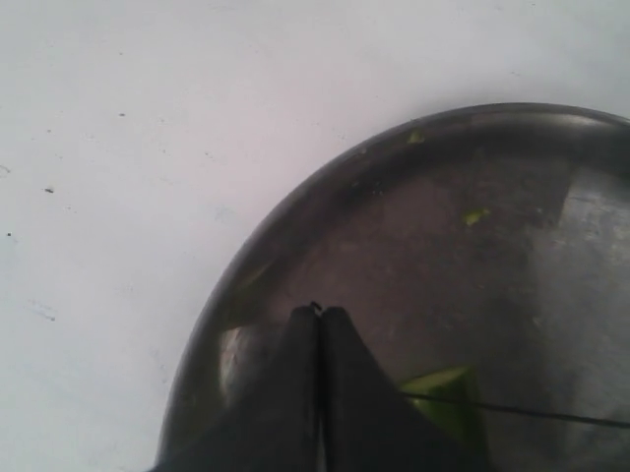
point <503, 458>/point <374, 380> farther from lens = point <503, 458>
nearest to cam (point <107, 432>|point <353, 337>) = point <353, 337>
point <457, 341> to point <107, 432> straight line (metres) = 0.126
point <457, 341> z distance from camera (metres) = 0.178
